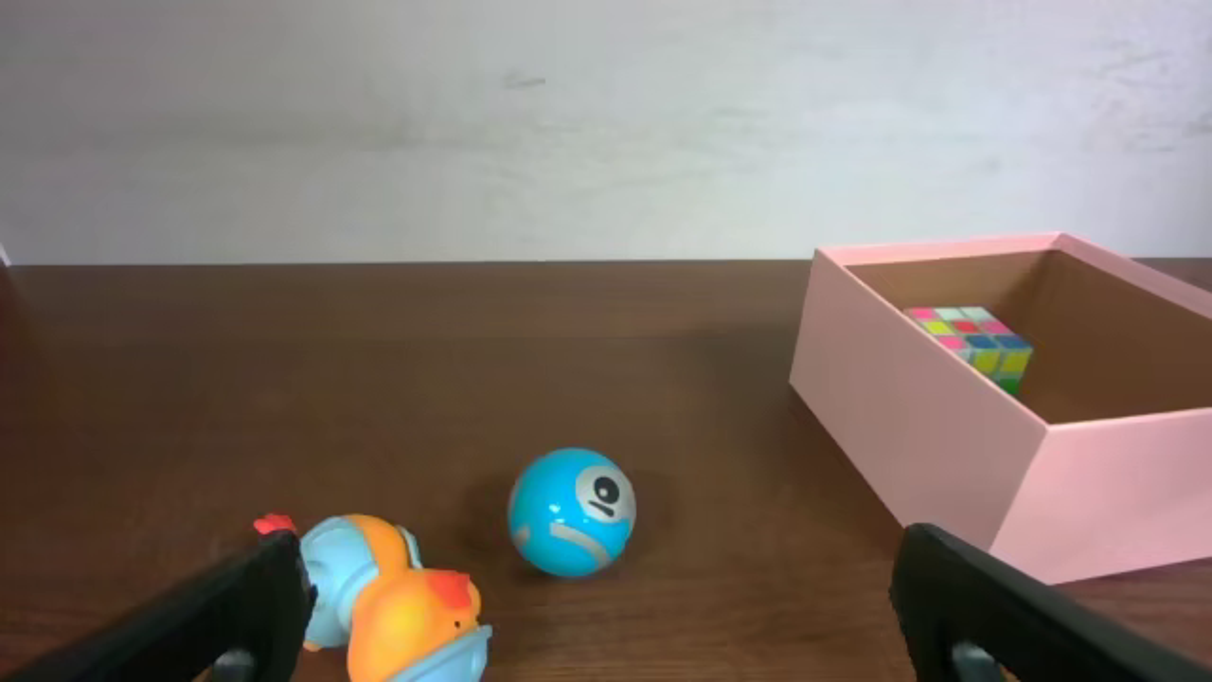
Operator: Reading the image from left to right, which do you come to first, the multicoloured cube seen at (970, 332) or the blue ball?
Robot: The blue ball
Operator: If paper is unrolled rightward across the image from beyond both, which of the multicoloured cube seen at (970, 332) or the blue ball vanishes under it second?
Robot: The multicoloured cube
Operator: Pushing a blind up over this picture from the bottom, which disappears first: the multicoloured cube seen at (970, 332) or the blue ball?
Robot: The blue ball
